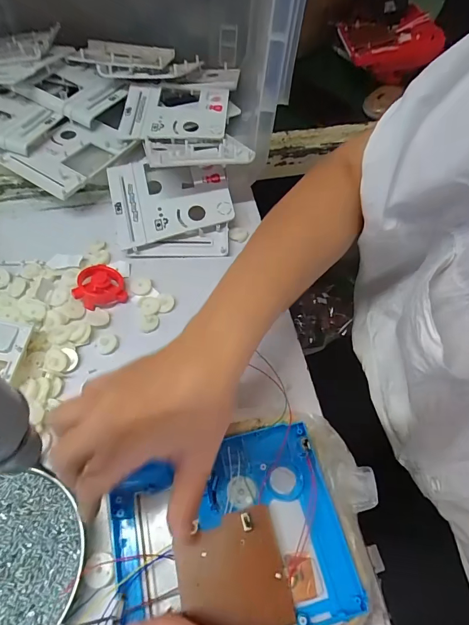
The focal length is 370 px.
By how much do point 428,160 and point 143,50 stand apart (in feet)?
1.86

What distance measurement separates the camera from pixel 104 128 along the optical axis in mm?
519

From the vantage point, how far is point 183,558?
0.27 meters

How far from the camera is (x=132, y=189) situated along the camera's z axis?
18.03 inches

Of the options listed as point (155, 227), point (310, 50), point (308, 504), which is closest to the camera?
point (308, 504)

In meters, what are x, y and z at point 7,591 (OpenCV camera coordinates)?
(-0.172, 0.211, 0.281)

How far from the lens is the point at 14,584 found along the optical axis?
0.28 m

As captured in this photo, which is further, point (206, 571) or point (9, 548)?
point (9, 548)

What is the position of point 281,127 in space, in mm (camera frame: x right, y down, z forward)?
(70, -280, 563)

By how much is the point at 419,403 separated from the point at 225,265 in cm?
25.5

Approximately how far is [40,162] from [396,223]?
16.97 inches

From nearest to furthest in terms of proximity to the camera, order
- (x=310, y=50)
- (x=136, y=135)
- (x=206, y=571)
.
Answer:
(x=206, y=571)
(x=136, y=135)
(x=310, y=50)

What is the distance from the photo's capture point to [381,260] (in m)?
0.35

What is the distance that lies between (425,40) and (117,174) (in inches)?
20.32

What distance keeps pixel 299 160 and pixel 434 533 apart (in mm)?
521

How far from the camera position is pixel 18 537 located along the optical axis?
0.968 feet

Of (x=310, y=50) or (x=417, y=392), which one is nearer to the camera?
(x=417, y=392)

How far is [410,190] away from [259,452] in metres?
0.23

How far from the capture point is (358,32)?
67.4 centimetres

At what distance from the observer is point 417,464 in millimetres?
339

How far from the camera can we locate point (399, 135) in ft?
0.87

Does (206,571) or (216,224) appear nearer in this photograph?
(206,571)

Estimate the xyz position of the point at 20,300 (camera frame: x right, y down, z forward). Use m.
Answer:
(-0.237, -0.013, 0.411)
